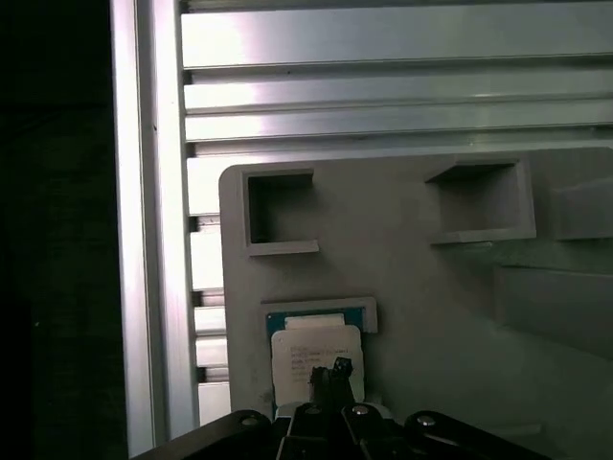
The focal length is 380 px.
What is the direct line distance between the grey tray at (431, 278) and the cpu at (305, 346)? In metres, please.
about 0.075 m

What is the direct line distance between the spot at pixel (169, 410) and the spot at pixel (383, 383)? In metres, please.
about 0.114 m

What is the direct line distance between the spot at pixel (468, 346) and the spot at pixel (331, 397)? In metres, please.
about 0.101 m

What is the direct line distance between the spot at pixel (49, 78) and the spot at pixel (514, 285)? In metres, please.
about 1.248 m

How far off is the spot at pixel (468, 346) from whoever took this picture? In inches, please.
about 7.8 in

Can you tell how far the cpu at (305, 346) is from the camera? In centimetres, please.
about 18.1 cm

